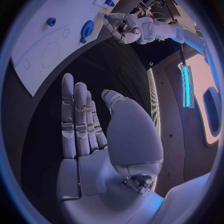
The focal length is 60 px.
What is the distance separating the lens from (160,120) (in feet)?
4.733
